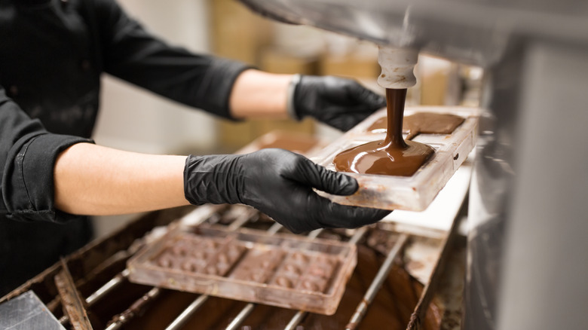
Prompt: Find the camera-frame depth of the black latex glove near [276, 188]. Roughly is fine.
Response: 0.61 m

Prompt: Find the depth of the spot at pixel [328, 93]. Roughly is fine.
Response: 0.96 m

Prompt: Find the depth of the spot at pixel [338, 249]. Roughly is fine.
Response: 0.85 m

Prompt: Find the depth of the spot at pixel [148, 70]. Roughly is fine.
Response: 1.05 m

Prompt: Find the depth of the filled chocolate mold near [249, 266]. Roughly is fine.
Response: 0.83 m

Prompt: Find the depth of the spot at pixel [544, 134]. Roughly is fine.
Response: 0.49 m

